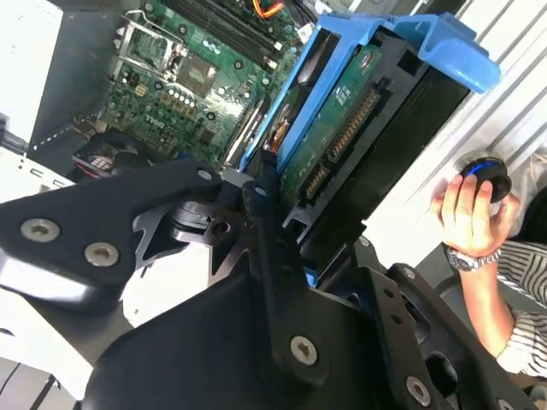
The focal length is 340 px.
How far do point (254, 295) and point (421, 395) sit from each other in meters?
0.04

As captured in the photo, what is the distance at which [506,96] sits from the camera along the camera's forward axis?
440 mm

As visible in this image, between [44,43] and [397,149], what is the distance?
0.31 m

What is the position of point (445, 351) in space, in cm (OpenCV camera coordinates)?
(4.9, 4.2, 9.4)

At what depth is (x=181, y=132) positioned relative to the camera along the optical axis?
0.46 m

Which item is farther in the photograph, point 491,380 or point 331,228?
point 331,228

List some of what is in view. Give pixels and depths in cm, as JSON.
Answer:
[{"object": "disk", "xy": [342, 129], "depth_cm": 11.0}]

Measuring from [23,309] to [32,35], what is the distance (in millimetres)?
304

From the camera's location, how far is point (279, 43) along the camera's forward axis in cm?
38.2

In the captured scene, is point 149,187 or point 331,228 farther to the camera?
point 331,228

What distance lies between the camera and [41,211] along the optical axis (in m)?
0.07

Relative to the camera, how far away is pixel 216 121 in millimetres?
449

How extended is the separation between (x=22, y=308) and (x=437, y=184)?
53.5 centimetres

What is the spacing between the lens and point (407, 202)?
522mm

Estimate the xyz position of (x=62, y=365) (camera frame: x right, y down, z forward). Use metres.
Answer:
(-0.039, 0.030, 0.062)

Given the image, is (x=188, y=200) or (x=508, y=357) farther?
(x=508, y=357)

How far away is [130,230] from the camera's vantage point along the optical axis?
76 millimetres

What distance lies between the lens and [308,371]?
6.0 centimetres
